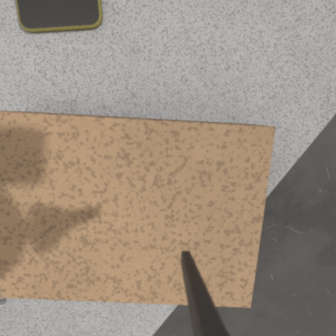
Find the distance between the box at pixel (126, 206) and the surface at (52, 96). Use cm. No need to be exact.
Somewhere around 13 centimetres.

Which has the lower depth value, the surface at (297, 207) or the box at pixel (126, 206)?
The box at pixel (126, 206) is closer.

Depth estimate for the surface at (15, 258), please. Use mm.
I'd estimate 227 millimetres.

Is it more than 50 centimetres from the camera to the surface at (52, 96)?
no

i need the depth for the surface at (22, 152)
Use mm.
The surface at (22, 152) sits about 211 millimetres away.

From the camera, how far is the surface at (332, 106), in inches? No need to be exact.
Around 11 inches.

